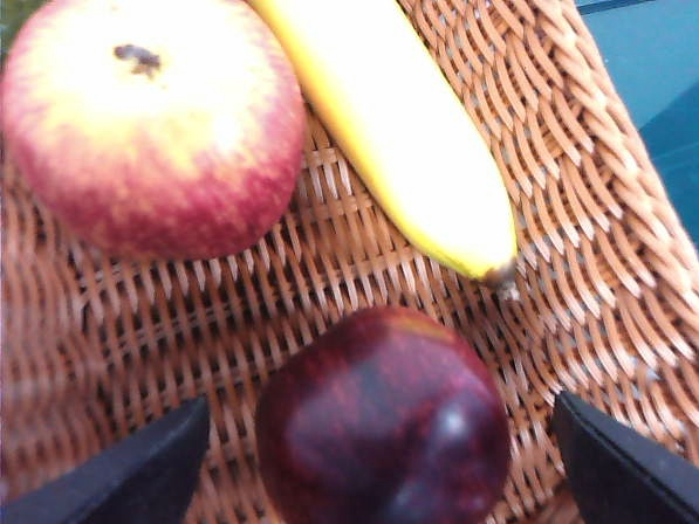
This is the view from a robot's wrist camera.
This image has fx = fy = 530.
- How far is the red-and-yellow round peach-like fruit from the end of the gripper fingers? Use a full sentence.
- The distance from the fingertips to the red-and-yellow round peach-like fruit is 0.081 m.
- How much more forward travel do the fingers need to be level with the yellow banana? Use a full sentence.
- Looking down the gripper's axis, the fingertips are behind the yellow banana by 0.050 m.
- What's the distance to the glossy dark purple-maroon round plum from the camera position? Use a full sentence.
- In this image, the depth of the glossy dark purple-maroon round plum is roughly 0.106 m.
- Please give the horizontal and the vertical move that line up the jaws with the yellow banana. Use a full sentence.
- To center the yellow banana on the tool axis, the gripper moves 0.002 m right and 0.056 m up.
